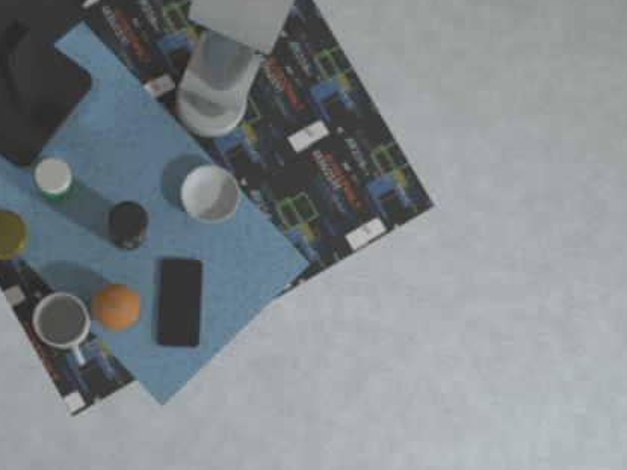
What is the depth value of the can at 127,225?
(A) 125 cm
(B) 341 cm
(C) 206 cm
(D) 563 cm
A

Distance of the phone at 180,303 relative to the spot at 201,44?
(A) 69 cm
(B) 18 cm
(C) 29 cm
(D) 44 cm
D

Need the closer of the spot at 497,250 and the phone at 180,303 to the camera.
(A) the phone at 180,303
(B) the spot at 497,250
A

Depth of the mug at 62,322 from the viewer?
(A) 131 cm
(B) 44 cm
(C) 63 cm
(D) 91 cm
A

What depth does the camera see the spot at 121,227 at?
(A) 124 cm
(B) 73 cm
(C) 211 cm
A

